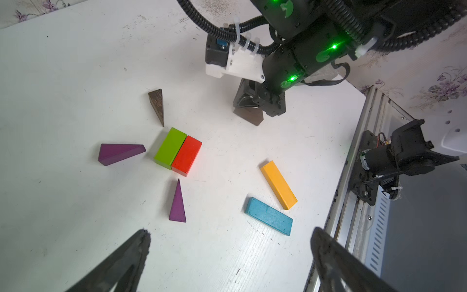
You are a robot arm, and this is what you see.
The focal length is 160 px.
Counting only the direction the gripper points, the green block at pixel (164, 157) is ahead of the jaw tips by 6.6 in.
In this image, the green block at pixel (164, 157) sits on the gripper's left.
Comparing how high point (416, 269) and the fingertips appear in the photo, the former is lower.
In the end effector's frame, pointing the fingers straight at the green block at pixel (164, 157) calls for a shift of 4.3 in to the left and 2.1 in down.
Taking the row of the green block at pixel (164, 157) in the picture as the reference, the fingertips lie below it.
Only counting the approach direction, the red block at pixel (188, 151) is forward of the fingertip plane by 7.3 in.
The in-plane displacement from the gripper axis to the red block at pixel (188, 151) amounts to 2.9 in to the left and 2.0 in down.
